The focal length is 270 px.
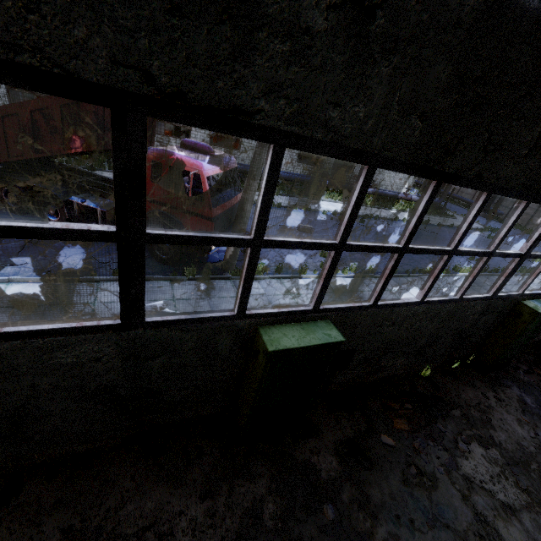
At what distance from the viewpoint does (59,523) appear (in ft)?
11.7

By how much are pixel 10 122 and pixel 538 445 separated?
1678cm

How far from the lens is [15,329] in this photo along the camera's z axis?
2.81 m

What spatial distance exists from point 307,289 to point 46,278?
8099mm

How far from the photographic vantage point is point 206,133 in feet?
77.3

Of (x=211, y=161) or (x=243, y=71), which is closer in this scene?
(x=243, y=71)

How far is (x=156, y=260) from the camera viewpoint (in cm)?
943

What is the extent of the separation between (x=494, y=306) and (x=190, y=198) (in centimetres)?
876

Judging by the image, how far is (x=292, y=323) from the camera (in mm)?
4301

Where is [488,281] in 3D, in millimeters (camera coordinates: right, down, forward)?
(12787, 670, 15891)

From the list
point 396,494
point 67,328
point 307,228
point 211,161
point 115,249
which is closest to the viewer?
point 67,328

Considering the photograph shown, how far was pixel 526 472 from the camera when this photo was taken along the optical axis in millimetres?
5812

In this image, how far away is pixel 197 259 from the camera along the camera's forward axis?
10125 mm

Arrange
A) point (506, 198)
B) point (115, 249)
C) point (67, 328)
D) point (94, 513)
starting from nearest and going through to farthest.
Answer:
point (67, 328), point (94, 513), point (115, 249), point (506, 198)

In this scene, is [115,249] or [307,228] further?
[307,228]

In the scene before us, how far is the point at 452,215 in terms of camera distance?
3200 cm

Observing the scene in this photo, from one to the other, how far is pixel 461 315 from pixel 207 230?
722cm

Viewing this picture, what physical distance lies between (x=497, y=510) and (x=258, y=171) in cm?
947

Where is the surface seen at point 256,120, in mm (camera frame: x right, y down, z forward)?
(-130, -1396, 2518)

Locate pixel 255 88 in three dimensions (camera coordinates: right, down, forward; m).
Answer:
(-0.13, -1.60, 2.38)

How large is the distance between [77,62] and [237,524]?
5.67 metres

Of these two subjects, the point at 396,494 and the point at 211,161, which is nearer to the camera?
the point at 396,494

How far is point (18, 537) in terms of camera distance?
339cm
